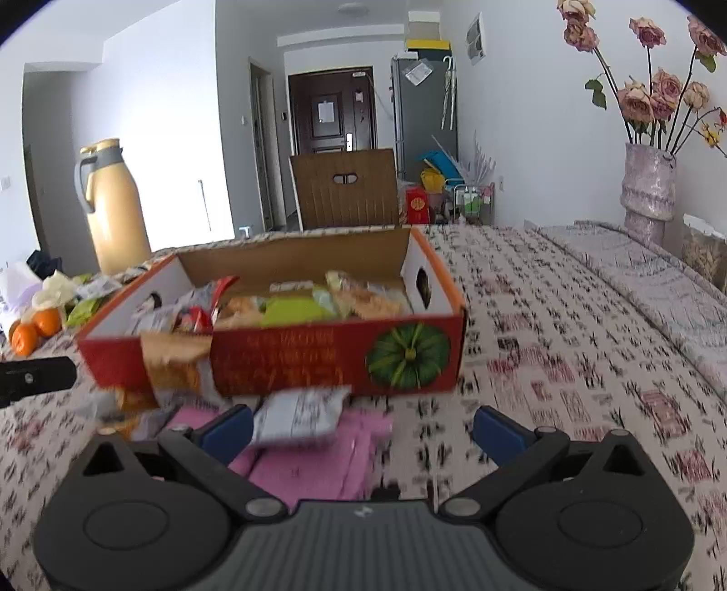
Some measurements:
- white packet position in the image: 300,417
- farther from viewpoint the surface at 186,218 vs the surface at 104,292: surface at 186,218
